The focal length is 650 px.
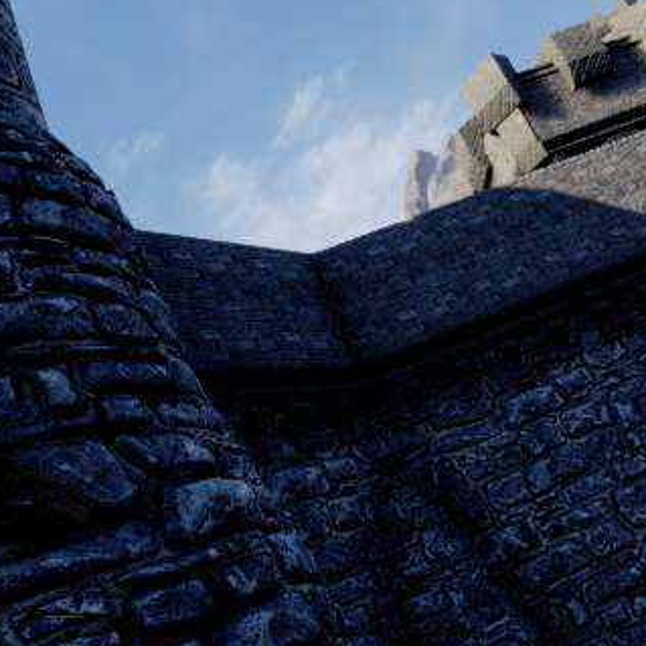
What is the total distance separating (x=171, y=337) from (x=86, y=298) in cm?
91

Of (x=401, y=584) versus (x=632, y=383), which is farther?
(x=632, y=383)

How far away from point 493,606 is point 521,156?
529 inches

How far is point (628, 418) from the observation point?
1121 centimetres

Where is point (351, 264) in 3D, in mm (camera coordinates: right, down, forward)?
(626, -1106, 12746)

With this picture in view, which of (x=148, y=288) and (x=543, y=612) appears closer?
(x=148, y=288)

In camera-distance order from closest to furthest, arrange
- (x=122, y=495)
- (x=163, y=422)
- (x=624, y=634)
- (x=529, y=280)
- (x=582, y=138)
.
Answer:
(x=122, y=495), (x=163, y=422), (x=624, y=634), (x=529, y=280), (x=582, y=138)

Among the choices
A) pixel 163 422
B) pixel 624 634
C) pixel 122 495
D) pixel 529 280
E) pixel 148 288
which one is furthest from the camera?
pixel 529 280

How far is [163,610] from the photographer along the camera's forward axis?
4.09m

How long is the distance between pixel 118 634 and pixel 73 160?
5.12 m

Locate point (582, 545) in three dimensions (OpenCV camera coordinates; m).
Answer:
(4.51, 3.87, 10.43)

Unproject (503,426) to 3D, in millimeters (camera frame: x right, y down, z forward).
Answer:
(3355, 1911, 11492)

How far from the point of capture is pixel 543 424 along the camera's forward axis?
37.4 feet

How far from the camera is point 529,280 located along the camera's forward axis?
12.1m

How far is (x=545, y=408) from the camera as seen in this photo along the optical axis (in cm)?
1152

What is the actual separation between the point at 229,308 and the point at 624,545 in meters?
7.81

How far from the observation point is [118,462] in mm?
4780

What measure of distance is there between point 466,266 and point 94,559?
31.5ft

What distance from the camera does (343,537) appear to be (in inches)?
393

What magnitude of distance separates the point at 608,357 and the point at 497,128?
32.5ft

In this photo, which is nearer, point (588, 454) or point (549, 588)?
point (549, 588)

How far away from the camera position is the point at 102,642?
12.4ft

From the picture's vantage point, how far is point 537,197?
42.0 feet
